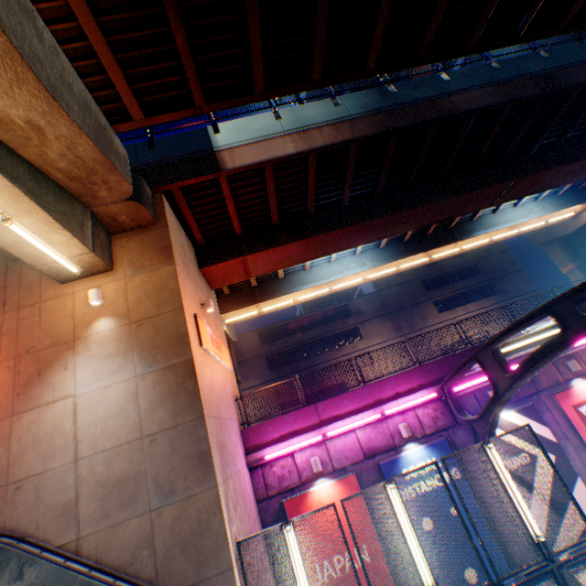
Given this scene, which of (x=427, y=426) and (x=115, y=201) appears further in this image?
(x=427, y=426)

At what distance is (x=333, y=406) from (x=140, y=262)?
845cm

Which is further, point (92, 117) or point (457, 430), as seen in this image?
point (457, 430)

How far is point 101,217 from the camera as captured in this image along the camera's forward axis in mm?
8852

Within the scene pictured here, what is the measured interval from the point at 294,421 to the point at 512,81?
55.2 ft

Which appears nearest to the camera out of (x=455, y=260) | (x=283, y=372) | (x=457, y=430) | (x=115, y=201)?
(x=115, y=201)

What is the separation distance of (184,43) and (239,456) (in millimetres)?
11521

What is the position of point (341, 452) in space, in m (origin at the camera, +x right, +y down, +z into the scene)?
(1.76, 5.73, 10.51)

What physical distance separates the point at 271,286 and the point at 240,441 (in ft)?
32.7

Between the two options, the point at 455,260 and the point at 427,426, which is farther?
the point at 455,260

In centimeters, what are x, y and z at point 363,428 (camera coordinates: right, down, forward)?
(262, 502, 1082)

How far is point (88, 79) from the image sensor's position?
23.6ft

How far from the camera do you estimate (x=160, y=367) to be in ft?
25.1

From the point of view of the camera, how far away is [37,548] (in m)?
5.93

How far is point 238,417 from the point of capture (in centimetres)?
1137

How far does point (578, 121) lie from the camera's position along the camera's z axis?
14508mm

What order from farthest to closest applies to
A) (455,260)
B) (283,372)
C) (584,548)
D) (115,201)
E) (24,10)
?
(455,260), (283,372), (115,201), (584,548), (24,10)

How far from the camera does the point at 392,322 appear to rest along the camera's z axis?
34156mm

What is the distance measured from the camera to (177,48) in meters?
7.18

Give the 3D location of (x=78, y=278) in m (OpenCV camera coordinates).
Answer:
(-6.37, -0.42, 8.69)

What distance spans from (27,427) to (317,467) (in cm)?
827

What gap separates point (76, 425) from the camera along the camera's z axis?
23.3ft

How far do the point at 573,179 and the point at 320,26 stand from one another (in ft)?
60.1
